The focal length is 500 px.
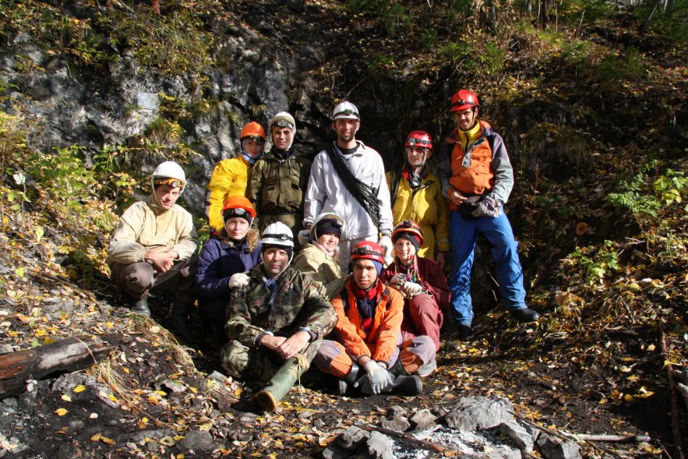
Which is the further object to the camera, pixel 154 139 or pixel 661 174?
pixel 154 139

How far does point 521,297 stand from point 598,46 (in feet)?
20.1

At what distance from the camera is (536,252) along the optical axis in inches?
273

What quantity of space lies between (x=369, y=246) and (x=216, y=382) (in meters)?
1.91

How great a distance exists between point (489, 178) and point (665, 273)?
2157mm

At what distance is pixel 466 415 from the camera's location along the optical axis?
12.2 ft

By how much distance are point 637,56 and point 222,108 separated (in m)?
7.31

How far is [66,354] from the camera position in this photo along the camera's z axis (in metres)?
3.81

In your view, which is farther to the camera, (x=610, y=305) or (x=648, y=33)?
(x=648, y=33)

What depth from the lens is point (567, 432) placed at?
3.79m

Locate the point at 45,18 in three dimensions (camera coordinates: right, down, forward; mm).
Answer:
(-5012, -3547, 8354)

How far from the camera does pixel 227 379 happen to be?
4605 mm

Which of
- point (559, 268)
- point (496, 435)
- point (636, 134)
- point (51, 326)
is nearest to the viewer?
point (496, 435)

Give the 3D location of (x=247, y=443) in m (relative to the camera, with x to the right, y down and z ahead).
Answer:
(-0.71, 1.58, 3.67)

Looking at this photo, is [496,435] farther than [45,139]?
No

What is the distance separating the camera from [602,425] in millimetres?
3943

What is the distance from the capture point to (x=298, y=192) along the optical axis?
613 centimetres

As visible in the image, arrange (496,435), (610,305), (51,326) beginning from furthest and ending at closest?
(610,305), (51,326), (496,435)

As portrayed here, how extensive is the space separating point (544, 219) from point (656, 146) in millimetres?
1890

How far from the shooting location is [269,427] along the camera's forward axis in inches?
156

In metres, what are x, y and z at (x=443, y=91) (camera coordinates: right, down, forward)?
(1.76, -2.43, 8.75)

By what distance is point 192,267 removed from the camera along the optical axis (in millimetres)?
5343

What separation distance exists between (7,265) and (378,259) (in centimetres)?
377
